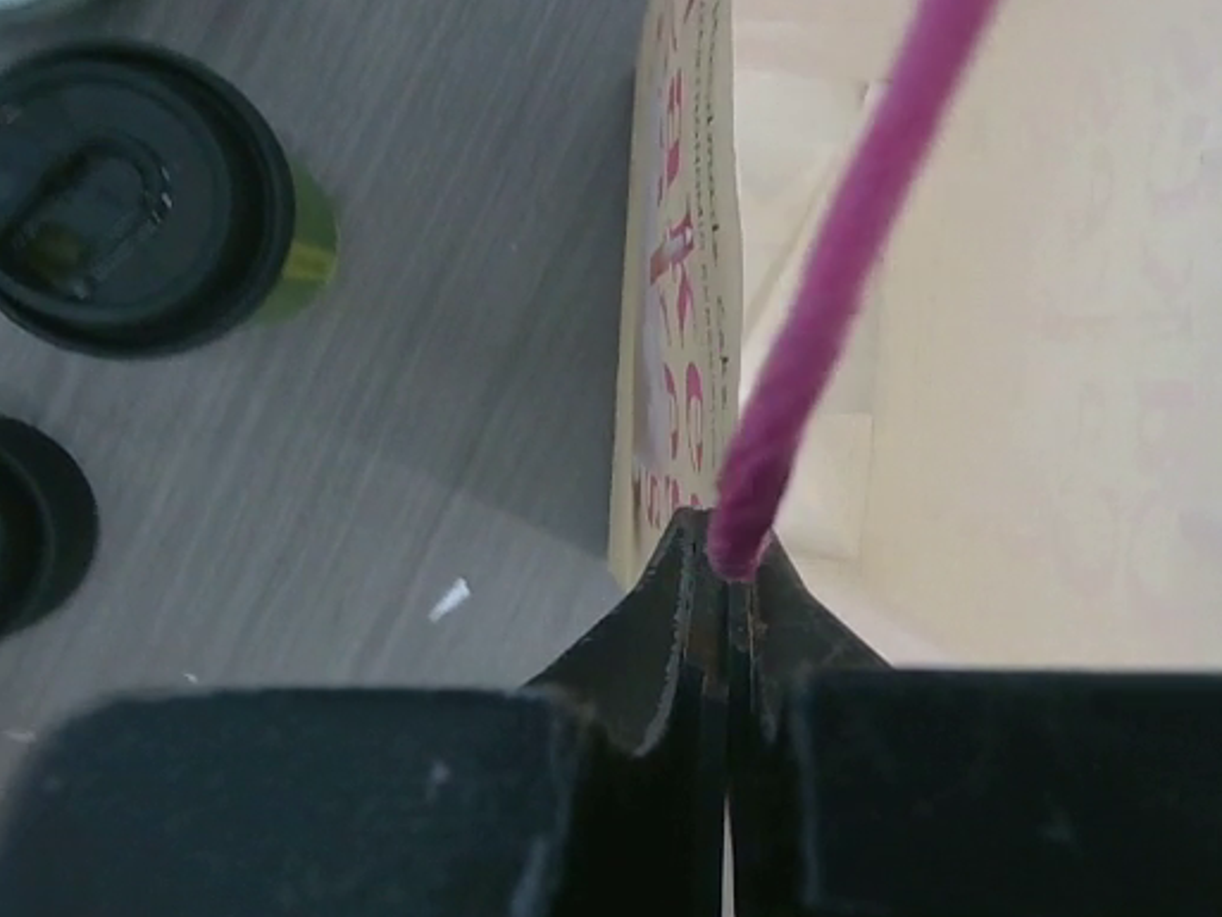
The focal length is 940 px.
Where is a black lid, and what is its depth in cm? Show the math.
Location: (134, 182)
Opposite edges: (135, 46), (135, 353)
Span in pixels = 353 - 46 = 307 px
Actual span ≈ 8.5 cm
Depth = focal length × actual span / span in pixels = 940 × 8.5 / 307 = 26.0 cm
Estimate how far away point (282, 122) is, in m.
0.37
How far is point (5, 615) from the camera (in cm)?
33.2
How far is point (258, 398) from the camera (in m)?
0.37
